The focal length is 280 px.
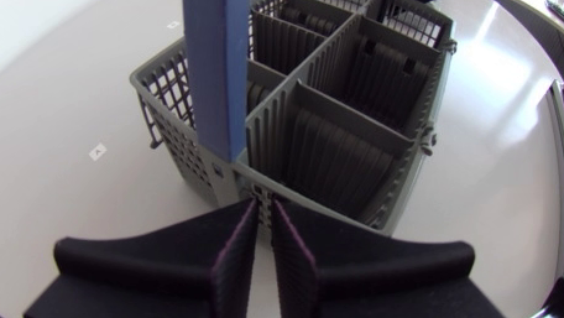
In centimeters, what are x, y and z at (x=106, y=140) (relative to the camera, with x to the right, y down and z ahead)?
(-18.1, -1.5, 25.0)

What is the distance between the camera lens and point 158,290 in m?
0.038

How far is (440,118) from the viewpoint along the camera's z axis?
28.8cm

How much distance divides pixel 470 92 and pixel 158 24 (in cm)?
47.5

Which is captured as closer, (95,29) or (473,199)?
(473,199)

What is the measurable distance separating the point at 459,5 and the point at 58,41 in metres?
0.854

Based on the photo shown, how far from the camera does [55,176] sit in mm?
221

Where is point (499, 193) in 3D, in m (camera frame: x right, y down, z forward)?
(0.236, 0.045, 0.236)

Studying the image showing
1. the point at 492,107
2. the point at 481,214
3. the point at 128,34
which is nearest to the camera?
the point at 481,214

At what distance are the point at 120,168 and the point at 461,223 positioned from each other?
0.325m

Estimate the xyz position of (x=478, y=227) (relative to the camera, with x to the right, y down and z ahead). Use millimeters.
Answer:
(189, 71, 218)

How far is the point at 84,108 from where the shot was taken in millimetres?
272

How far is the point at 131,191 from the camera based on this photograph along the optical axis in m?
0.223

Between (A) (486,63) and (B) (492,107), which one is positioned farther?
(A) (486,63)

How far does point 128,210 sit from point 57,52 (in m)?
0.350

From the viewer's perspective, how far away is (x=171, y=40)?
0.345m

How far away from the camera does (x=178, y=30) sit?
1.175 feet

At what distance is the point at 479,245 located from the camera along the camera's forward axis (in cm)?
20.7

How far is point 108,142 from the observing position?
24.8cm

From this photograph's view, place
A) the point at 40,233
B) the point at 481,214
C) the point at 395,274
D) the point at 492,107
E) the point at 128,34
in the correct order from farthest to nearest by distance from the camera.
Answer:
1. the point at 128,34
2. the point at 492,107
3. the point at 481,214
4. the point at 40,233
5. the point at 395,274

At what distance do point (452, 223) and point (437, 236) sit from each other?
0.075ft

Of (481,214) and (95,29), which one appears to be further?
(95,29)

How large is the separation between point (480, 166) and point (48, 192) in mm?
457
